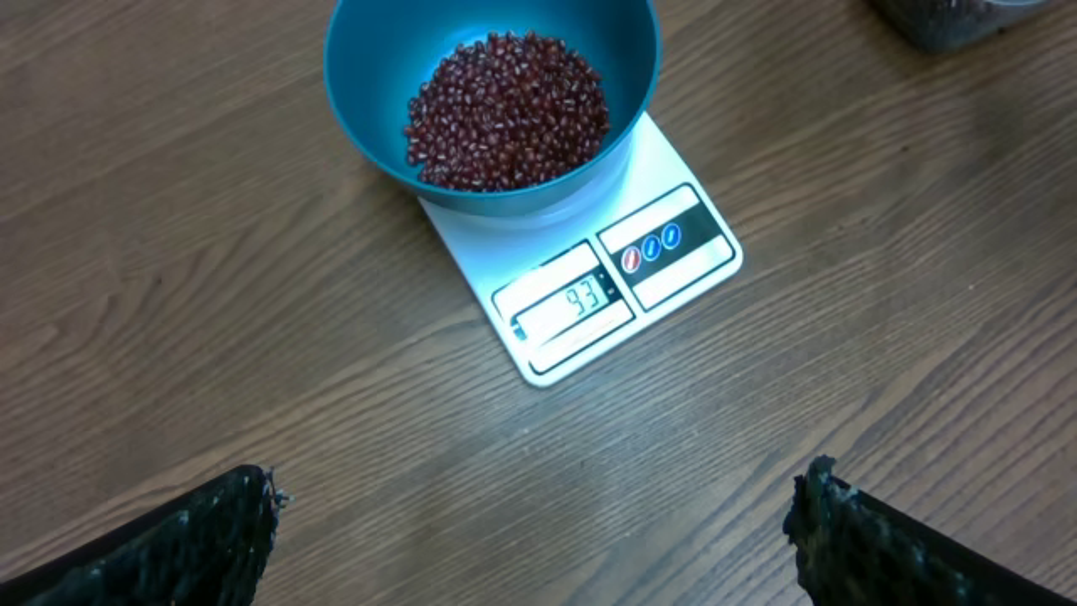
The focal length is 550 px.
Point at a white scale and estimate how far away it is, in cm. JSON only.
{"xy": [581, 270], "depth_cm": 32.4}
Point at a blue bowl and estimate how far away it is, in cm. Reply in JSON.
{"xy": [391, 39], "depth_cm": 31.1}
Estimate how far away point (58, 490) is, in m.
0.319
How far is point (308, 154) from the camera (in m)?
0.374
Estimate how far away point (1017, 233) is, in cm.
34.4
